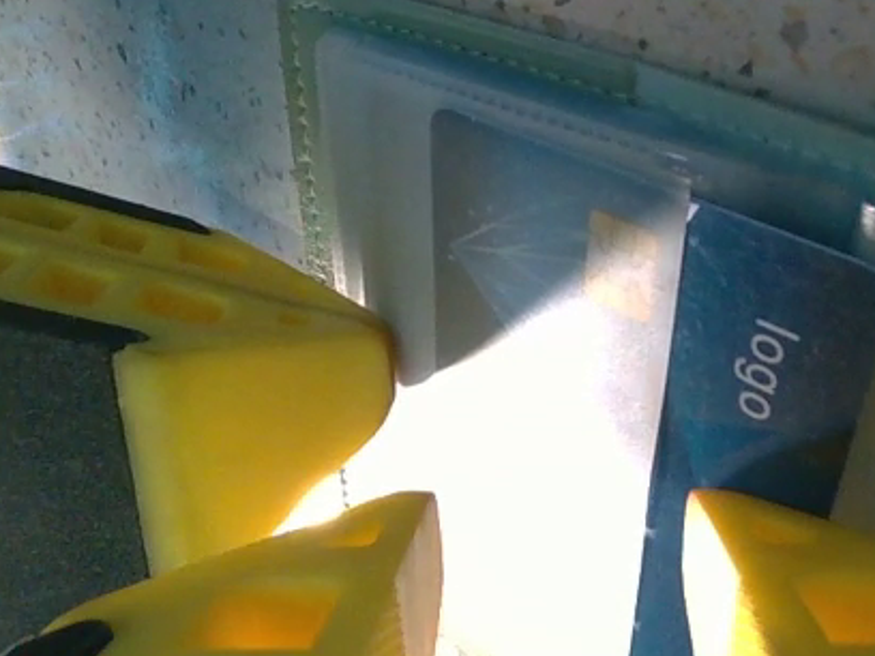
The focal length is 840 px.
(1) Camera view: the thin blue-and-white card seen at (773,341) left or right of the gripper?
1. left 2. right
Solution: 2
